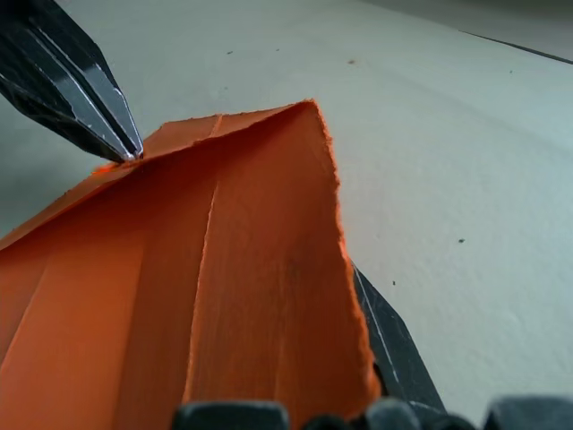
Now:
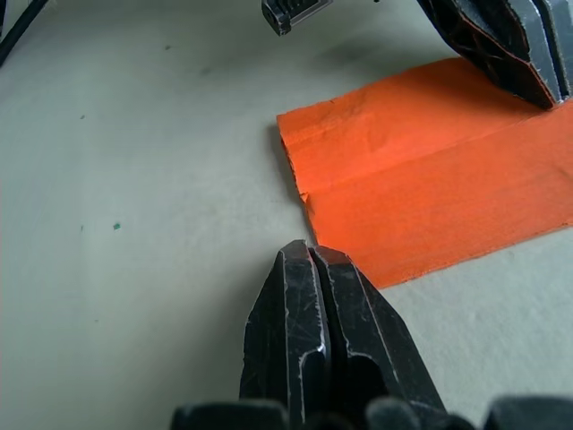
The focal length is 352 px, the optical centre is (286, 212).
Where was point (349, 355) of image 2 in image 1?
on the gripper
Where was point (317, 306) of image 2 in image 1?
on the gripper
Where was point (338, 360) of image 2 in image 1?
on the gripper
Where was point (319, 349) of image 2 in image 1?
on the gripper
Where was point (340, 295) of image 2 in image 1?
on the gripper
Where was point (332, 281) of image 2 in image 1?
on the gripper
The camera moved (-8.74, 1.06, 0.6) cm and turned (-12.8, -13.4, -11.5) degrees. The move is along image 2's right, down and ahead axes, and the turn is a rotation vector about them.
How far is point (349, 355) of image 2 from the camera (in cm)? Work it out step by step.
Same point in image 1: it moves with the camera, so can't triangulate
Estimated depth ≈ 5.9 cm
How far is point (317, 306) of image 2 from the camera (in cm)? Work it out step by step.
Same point in image 1: it moves with the camera, so can't triangulate
Estimated depth ≈ 6.7 cm
